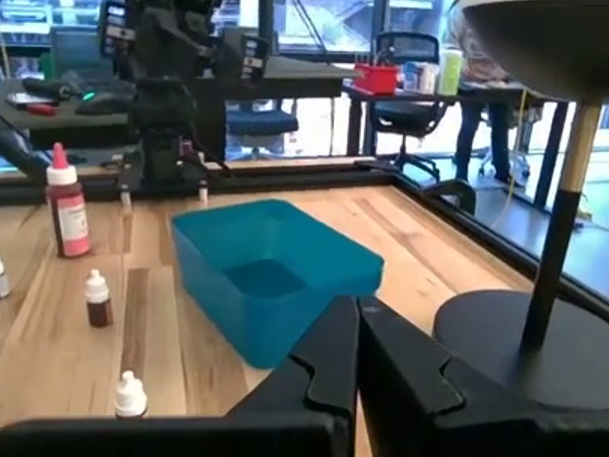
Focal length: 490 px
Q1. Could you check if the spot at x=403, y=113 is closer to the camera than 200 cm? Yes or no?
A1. no

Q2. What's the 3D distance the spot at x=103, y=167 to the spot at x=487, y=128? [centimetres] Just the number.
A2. 358

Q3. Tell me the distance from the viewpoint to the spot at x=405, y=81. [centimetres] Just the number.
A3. 243

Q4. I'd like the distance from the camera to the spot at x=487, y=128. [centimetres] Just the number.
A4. 384

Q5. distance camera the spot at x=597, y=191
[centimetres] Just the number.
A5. 347

